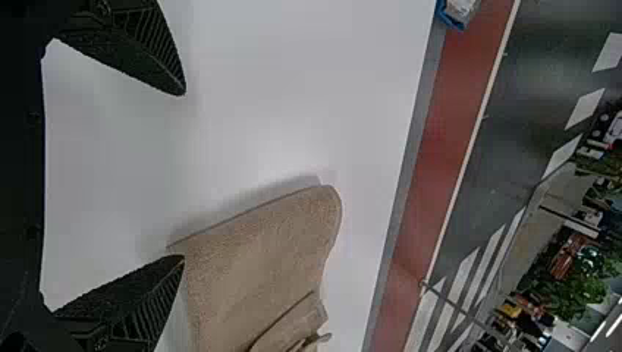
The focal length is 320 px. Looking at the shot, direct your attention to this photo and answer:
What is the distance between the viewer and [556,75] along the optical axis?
3665 mm

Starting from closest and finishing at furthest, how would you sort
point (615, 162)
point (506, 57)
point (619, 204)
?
point (506, 57)
point (615, 162)
point (619, 204)

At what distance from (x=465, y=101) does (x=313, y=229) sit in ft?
7.84

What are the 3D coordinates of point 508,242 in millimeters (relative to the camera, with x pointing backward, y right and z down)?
(-5574, 3484, 1204)

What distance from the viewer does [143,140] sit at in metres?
0.22

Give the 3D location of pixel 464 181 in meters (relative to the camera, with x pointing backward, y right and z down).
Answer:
(-2.984, 1.442, 0.061)

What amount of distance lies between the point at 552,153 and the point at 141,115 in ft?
21.30

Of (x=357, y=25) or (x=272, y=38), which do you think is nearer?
(x=272, y=38)

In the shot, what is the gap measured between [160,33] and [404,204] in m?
2.35

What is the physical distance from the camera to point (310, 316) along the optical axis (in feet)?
1.36

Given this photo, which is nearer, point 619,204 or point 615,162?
point 615,162

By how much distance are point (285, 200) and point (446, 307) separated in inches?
191.03

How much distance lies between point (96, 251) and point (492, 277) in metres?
6.83

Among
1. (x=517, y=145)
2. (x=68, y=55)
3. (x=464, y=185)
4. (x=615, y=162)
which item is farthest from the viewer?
(x=615, y=162)

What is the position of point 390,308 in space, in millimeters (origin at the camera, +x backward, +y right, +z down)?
(-3023, 761, 1282)

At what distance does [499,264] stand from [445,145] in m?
4.50

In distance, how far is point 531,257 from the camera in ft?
25.44

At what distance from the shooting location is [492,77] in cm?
249.7

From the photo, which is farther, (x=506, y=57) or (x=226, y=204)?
(x=506, y=57)

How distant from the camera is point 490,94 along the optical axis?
261.0cm

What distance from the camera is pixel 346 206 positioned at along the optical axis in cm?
41.2

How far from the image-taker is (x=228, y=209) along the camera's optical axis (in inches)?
11.39

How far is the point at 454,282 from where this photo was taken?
165.08 inches
